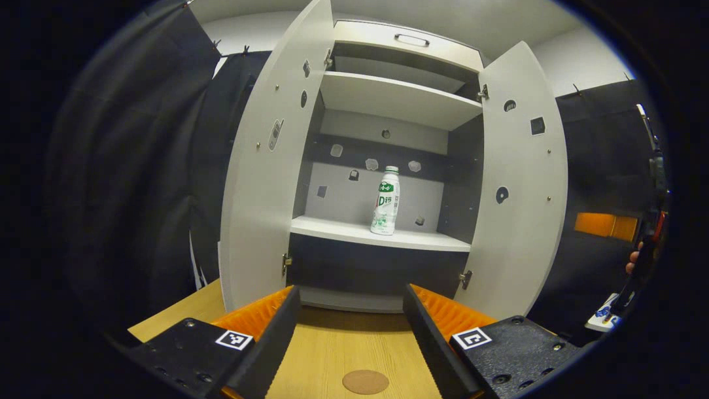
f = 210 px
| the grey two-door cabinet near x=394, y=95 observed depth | 55 cm. |
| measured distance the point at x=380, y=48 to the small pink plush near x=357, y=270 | No small pink plush visible. |
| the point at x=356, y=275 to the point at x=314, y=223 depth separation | 12 cm. |
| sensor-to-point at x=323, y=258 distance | 70 cm. |
